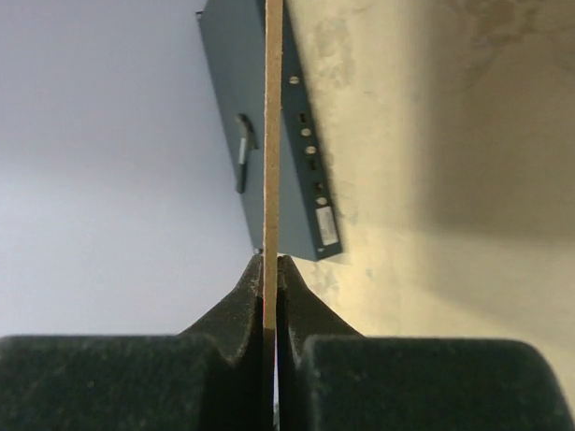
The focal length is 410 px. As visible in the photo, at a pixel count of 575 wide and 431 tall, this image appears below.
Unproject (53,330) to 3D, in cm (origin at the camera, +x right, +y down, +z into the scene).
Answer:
(-42.0, 20.7, 70.9)

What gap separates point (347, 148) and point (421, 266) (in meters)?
0.164

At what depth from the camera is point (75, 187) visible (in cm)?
71.8

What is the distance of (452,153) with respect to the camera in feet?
1.120

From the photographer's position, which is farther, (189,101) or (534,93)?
(189,101)

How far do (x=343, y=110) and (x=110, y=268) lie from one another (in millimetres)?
524

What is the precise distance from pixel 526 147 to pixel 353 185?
22.8 cm

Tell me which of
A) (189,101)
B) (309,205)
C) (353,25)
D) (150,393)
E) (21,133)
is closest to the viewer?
(150,393)

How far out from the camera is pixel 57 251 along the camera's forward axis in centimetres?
70.9

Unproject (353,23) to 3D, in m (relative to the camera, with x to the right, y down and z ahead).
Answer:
(0.067, -0.195, 0.417)

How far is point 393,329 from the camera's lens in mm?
492

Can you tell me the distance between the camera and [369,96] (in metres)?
0.423

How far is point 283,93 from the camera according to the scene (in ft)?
1.725

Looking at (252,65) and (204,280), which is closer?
(252,65)

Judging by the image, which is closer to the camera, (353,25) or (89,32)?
(353,25)

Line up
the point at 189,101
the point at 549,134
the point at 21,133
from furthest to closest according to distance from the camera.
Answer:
the point at 189,101 > the point at 21,133 > the point at 549,134

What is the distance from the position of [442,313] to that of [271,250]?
1.133ft

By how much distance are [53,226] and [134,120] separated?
241mm

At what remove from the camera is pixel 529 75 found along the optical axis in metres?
0.267

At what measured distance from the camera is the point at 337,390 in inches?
1.23

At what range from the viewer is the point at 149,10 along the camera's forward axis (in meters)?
0.764

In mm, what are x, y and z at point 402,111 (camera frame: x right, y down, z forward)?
(107, -97, 384)

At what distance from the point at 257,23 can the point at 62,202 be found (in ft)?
1.532
